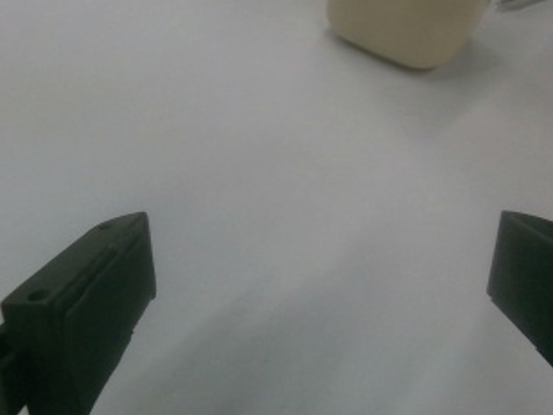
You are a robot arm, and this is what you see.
Guess how far the spot at (122, 146) is from the lens.
(a) 178 millimetres (b) 110 millimetres (c) 67 millimetres (d) 41 millimetres
Answer: a
Which is farther from the spot the photo was taken from, the spot at (352, 164) or the spot at (43, 347)?
(a) the spot at (43, 347) (b) the spot at (352, 164)
Answer: b
What's the camera's distance to the spot at (236, 72)?
(a) 135 millimetres (b) 215 millimetres
Answer: b
Guess how far the spot at (286, 11) is from the lens.
(a) 257 millimetres (b) 98 millimetres (c) 159 millimetres (d) 417 millimetres
Answer: a
how far away is the spot at (279, 263) from the camera in this shot
(a) 76 millimetres (b) 148 millimetres
Answer: b
For this image, determine the depth of the spot at (544, 257).
(a) 37 millimetres (b) 69 millimetres
Answer: b
